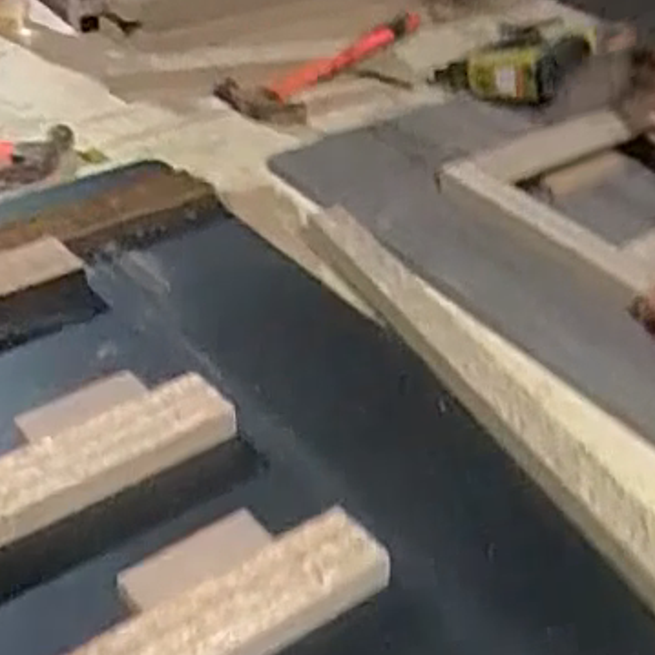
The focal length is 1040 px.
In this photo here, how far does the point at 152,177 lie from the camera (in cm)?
92.5

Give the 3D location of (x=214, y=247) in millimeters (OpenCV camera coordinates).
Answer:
(-89, -63, 838)

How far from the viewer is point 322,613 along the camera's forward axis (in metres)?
0.54

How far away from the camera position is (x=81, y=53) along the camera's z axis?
1188 millimetres

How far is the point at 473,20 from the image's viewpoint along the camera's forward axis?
1321 mm

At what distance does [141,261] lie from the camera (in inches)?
32.18

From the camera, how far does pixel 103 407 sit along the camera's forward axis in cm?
65.4

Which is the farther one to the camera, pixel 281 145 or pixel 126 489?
pixel 281 145

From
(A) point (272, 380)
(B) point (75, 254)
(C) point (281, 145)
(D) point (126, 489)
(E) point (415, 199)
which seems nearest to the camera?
(D) point (126, 489)

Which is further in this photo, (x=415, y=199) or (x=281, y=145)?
(x=281, y=145)

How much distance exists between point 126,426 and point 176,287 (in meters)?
0.18

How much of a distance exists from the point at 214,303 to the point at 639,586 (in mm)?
367

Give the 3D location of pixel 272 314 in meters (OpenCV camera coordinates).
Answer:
(-0.039, -0.009, 0.757)

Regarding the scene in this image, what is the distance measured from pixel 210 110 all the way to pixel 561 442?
608mm

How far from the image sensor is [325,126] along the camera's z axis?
1.08 meters

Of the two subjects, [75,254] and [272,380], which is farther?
[75,254]

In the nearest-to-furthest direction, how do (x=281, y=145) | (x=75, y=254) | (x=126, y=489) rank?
(x=126, y=489)
(x=75, y=254)
(x=281, y=145)

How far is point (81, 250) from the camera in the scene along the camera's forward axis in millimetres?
820

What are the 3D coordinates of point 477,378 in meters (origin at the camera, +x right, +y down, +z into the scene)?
(0.101, 0.035, 0.697)

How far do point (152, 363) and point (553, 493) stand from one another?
289mm

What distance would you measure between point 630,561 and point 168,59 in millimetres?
784

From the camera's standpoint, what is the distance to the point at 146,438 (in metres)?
0.63

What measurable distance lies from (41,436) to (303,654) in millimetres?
207
